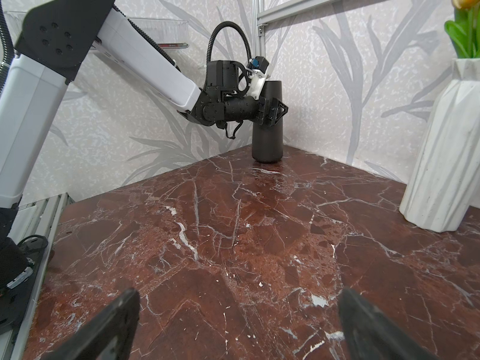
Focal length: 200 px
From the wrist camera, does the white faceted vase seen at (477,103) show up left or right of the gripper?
right

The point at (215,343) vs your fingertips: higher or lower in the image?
lower

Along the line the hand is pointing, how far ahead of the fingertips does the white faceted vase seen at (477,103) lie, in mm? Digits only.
206

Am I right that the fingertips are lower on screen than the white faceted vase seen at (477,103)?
yes

